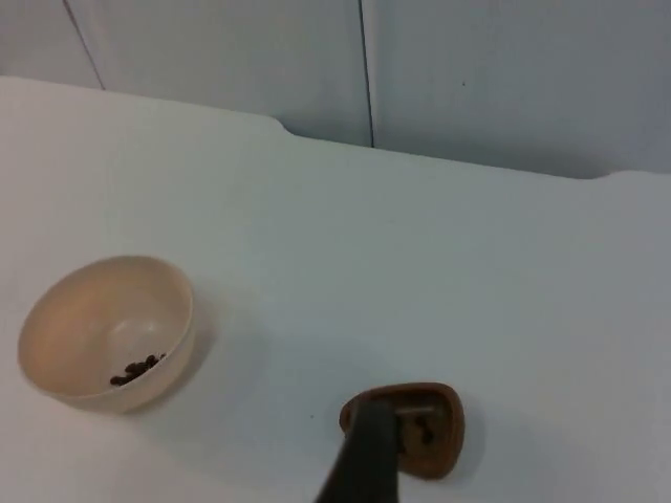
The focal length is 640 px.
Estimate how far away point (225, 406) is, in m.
0.534
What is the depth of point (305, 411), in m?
0.521
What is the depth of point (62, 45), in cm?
85.5
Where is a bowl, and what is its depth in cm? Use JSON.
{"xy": [117, 311], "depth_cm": 59.1}
